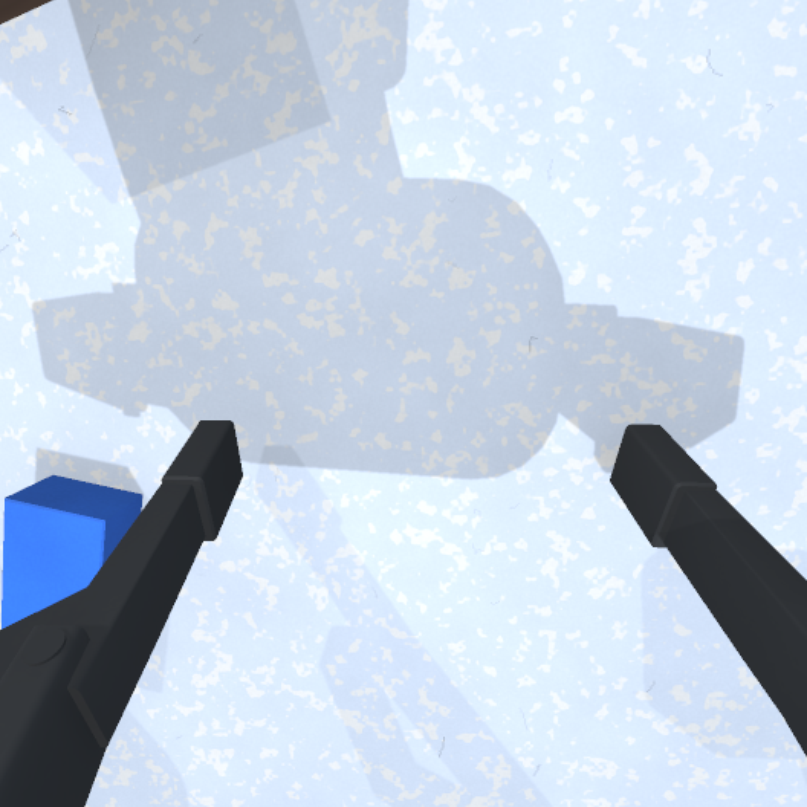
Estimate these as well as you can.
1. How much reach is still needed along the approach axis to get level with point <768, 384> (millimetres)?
8
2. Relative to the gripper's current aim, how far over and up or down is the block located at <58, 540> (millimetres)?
left 91, down 23
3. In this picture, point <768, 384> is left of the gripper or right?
right
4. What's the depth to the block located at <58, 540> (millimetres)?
114
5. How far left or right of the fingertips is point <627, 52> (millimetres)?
right 42
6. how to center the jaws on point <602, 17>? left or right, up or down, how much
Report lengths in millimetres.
right 36, up 89
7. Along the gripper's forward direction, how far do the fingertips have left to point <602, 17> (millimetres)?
35
